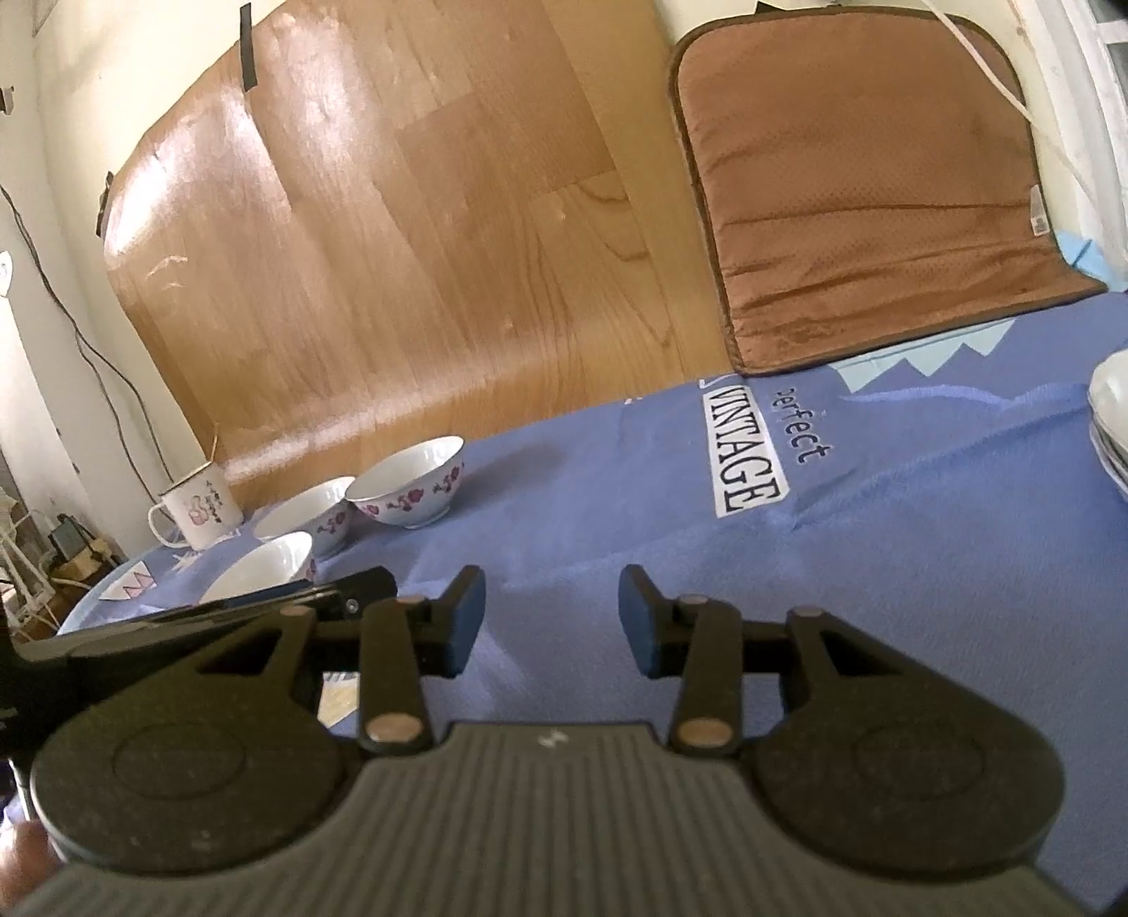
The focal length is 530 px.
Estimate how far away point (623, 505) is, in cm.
26.4
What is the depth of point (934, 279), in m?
0.341
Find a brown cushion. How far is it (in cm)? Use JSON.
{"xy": [863, 170], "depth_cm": 33.2}
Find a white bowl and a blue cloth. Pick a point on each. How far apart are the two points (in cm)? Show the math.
White bowl: pixel (409, 492), depth: about 31.0 cm
Blue cloth: pixel (957, 517), depth: about 14.6 cm
Difference across the image: about 23.1 cm
Depth difference = 31.0 - 14.6 = 16.4 cm
Straight-line distance = sqrt(difference across the image^2 + depth difference^2) = sqrt(23.1^2 + 16.4^2) = 28.3 cm
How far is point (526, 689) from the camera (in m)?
0.172
